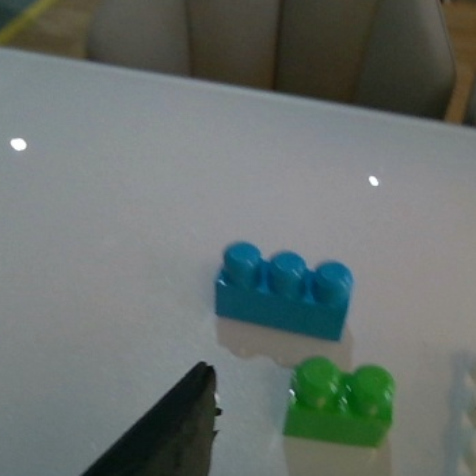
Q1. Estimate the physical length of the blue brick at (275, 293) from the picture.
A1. It's about 93 millimeters long.

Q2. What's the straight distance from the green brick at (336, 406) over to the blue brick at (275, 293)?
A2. Best guess: 93 millimeters.

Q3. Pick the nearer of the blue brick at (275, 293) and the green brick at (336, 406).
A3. the green brick

